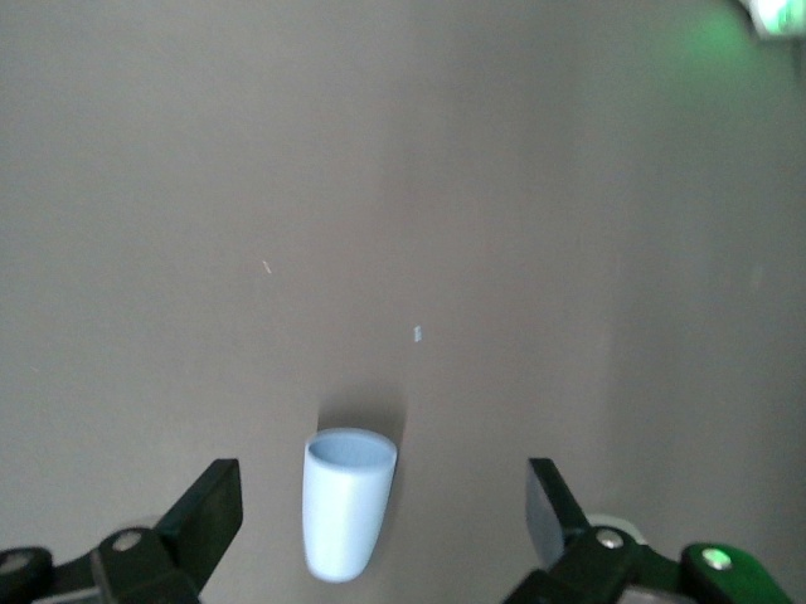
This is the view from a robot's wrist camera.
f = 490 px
length (the cup located at (336,487)) ... 13.2 centimeters
the cup located at (336,487) - width ... 7.1 centimeters
